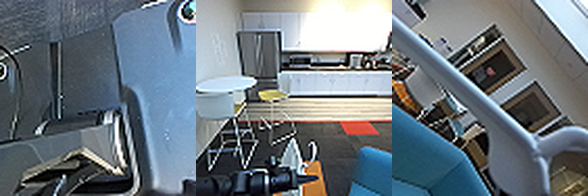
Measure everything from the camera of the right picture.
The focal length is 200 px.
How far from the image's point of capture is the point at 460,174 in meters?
1.39

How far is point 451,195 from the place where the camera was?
1345 mm

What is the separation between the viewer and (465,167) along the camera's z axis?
1.41 metres

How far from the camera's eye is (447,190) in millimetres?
1360

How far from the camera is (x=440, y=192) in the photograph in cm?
136.0

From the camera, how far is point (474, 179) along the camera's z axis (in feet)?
4.53
